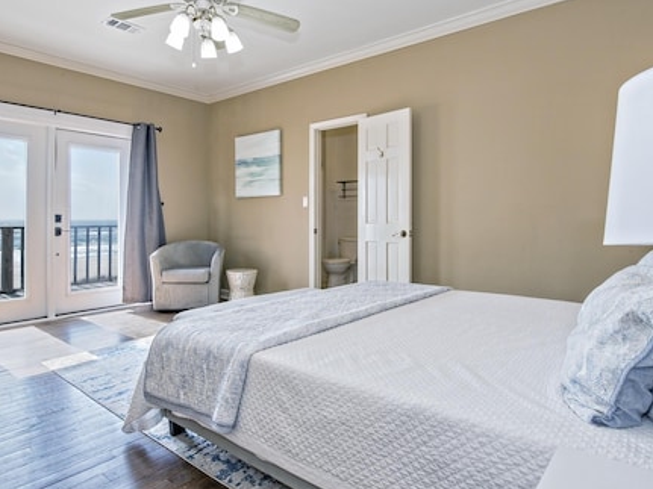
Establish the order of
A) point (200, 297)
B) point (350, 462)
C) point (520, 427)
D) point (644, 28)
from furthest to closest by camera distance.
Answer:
point (200, 297)
point (644, 28)
point (350, 462)
point (520, 427)

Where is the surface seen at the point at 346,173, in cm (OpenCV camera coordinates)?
(28, -107, 639)

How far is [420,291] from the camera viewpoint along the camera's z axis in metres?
2.80

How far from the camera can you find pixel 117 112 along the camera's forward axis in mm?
4913

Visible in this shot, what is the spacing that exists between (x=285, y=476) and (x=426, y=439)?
663 millimetres

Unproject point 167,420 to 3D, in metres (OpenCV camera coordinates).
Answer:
(-0.86, 0.94, 2.35)

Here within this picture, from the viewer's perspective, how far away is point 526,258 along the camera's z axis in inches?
135

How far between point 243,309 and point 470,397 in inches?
50.4

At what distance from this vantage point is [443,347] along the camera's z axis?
5.59 feet

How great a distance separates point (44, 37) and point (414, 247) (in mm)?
3914

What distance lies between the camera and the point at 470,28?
360 centimetres

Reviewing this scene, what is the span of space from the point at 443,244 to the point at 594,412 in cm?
281

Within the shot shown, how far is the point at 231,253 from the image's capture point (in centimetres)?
575

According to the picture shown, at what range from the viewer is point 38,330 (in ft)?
13.3

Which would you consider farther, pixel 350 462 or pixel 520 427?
pixel 350 462

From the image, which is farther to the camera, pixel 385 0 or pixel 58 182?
pixel 58 182

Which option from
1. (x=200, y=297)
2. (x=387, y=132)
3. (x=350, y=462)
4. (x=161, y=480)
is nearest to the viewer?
(x=350, y=462)

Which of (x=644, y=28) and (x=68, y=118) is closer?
(x=644, y=28)

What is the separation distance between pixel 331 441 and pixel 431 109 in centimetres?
321

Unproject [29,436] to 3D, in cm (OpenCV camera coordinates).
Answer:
(-149, 96, 219)

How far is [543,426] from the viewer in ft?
3.62

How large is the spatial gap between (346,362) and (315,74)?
3.88 metres

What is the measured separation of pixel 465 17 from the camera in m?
3.54
